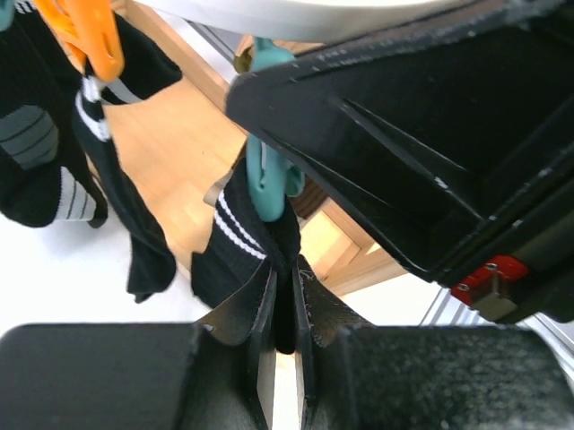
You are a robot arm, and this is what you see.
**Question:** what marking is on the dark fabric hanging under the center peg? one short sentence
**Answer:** It has thin white stripes across it.

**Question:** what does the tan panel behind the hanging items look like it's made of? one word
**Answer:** Wood

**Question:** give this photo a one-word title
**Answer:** Laundry

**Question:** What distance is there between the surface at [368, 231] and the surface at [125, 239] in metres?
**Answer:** 0.434 meters

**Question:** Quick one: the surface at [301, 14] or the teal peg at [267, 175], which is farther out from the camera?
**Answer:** the teal peg at [267, 175]

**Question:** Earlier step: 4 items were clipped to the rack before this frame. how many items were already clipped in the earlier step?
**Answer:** 4 items

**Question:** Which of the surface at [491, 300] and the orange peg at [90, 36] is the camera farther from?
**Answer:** the orange peg at [90, 36]

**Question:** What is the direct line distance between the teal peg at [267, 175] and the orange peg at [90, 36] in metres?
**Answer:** 0.076 meters

